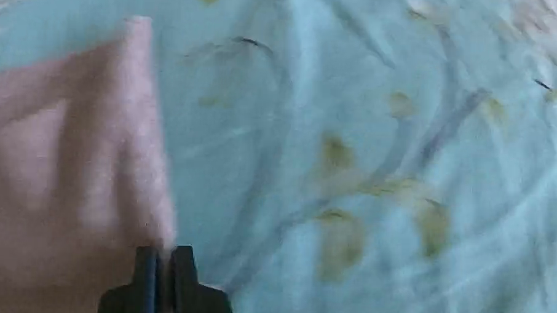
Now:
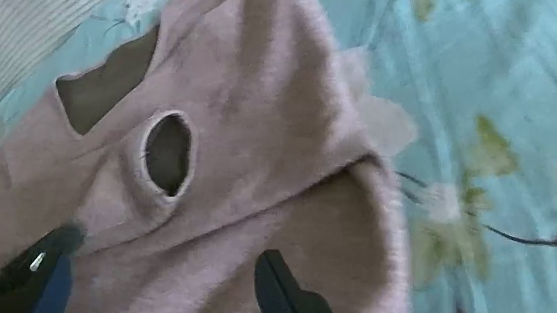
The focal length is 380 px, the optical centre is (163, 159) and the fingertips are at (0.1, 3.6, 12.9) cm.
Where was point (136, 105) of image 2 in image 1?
out of view
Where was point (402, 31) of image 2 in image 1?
[286, 285]
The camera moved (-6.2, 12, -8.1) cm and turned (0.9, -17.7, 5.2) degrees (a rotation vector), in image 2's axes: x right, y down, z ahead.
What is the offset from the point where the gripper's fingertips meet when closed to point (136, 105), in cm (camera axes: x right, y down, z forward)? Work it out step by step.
Same point in image 1: out of view, so can't triangulate
Depth by eye ≈ 35.0 cm
Right of the camera = (x - centre x) · depth / focal length = (136 - 163) · 35.0 / 380 = -2.5 cm
Down from the camera = (y - centre y) · depth / focal length = (105 - 159) · 35.0 / 380 = -5.0 cm
From the fingertips = (right, down, depth) - fingertips = (-2.5, -5.0, 35.0) - (0.1, 3.6, 12.9) = (-2.6, -8.6, 22.1) cm
Is that point where the fingertips would close? no
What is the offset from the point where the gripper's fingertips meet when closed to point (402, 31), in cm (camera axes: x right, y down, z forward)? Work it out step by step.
Same point in image 1: (286, 285)
Lens distortion: too large to triangulate
Depth by eye ≈ 18.5 cm
Right of the camera ≈ 14.4 cm
Down from the camera ≈ -7.7 cm
From the fingertips = (right, down, depth) - fingertips = (14.4, -7.7, 18.5) - (0.1, 3.6, 12.9) = (14.3, -11.3, 5.6) cm
Is that point where the fingertips would close? no
